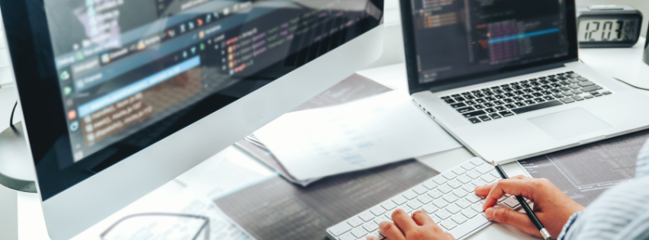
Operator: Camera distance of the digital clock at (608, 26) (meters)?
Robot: 1.077 m
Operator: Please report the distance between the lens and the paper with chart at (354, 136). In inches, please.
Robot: 31.2 in
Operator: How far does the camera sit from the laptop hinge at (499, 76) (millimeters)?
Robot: 905 mm
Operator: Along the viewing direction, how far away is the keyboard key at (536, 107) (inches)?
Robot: 32.9 in
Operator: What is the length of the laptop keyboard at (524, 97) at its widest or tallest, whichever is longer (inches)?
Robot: 9.8 in
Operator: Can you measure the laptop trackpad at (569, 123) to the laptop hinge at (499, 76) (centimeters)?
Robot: 14.9 cm
